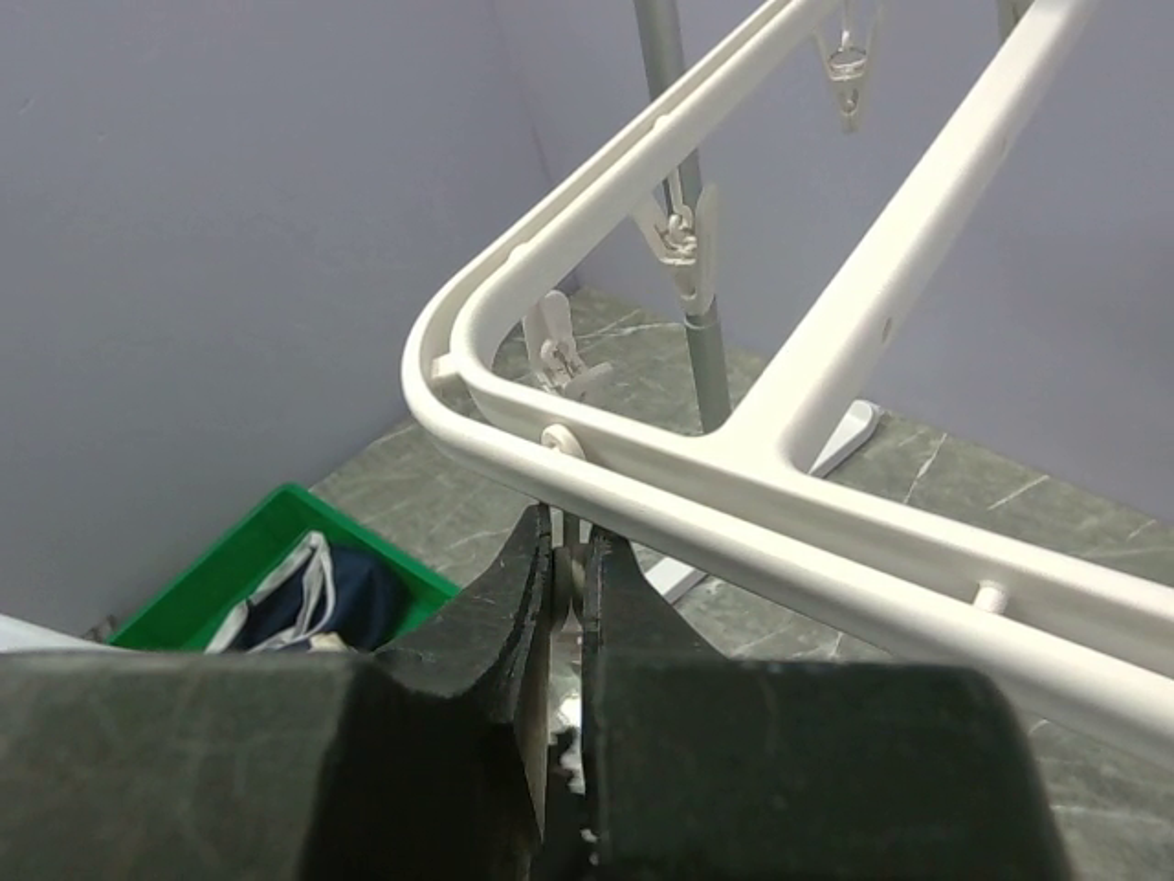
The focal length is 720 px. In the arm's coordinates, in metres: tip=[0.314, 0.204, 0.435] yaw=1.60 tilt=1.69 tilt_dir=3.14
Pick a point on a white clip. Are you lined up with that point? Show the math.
White clip: at (547, 331)
Spot straight below the gripper: (575, 526)
Offset right in the image ≈ -0.005 m
Offset up in the image ≈ 0.054 m
Image right, in the arm's axes = (cos(yaw), sin(yaw)) = (cos(1.60), sin(1.60)) = (-0.029, 1.000)
Image up, in the arm's axes = (-sin(yaw), cos(yaw)) = (-1.000, -0.029)
Move = offset right × image right + offset up × image up = -0.005 × (-0.029, 1.000) + 0.054 × (-1.000, -0.029) = (-0.054, -0.007) m
Target = tip + move = (0.314, 0.204) + (-0.054, -0.007) = (0.260, 0.197) m
Distance to move = √((-0.054)² + (-0.007)²) = 0.054 m
Lined up (within 0.02 m)? 0.054 ≥ 0.02, so no
